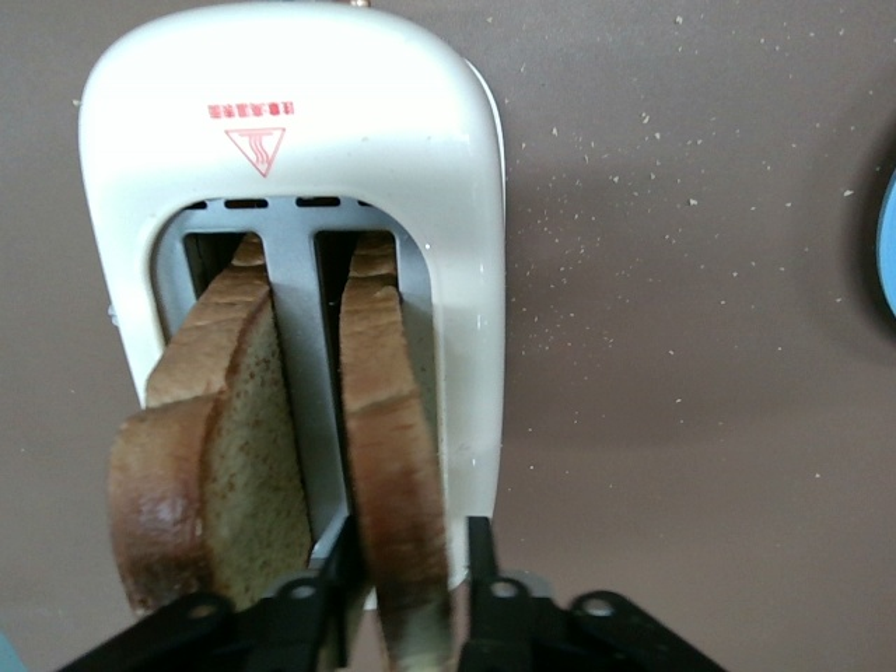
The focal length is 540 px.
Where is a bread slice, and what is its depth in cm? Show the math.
Position in the image: (394, 458)
Edge pixels: (348, 458), (435, 447)
Size in pixels = √((435 - 348)² + (458 - 447)²) = 88 px
Real size ≈ 1.9 cm
Distance = focal length × real size / size in pixels = 540 × 1.9 / 88 = 11.7 cm
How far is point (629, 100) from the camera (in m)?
0.286
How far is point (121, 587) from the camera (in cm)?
46.2
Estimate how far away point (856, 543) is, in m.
0.396
